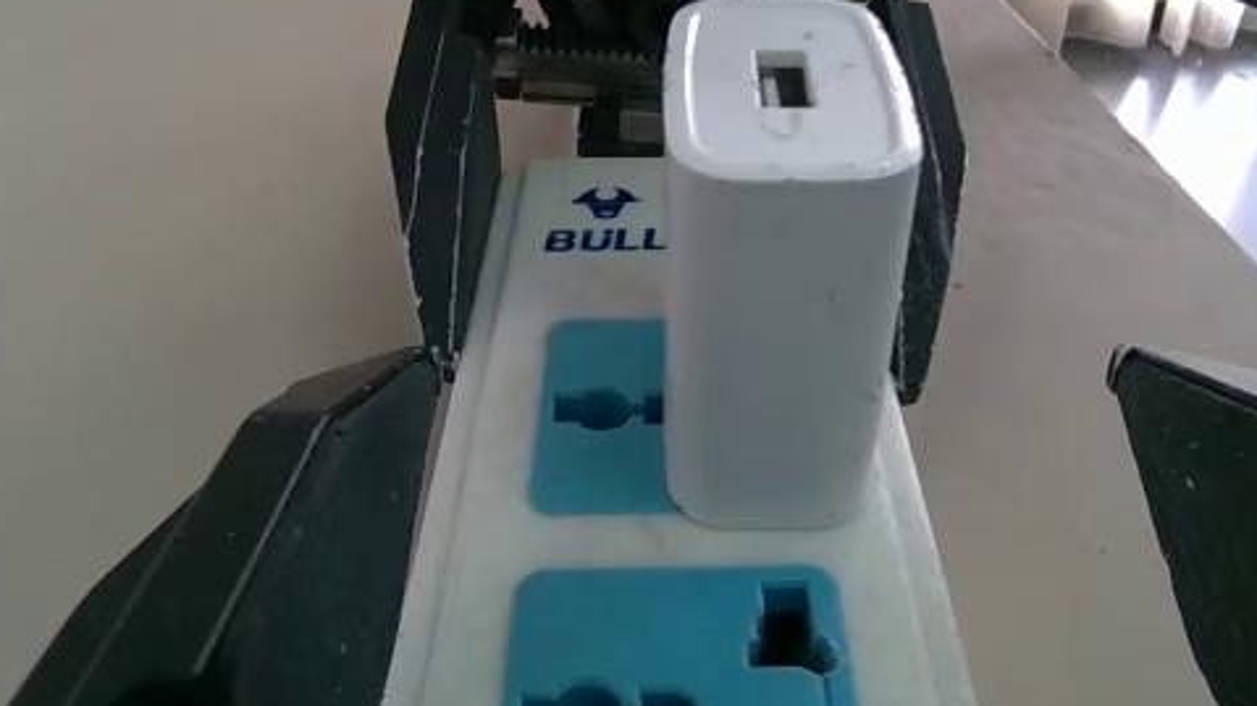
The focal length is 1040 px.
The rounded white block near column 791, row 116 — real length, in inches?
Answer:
around 2.4 in
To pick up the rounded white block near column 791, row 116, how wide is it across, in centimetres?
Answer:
My estimate is 2.3 cm.
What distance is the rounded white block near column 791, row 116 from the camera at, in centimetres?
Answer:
Estimated at 10.1 cm.
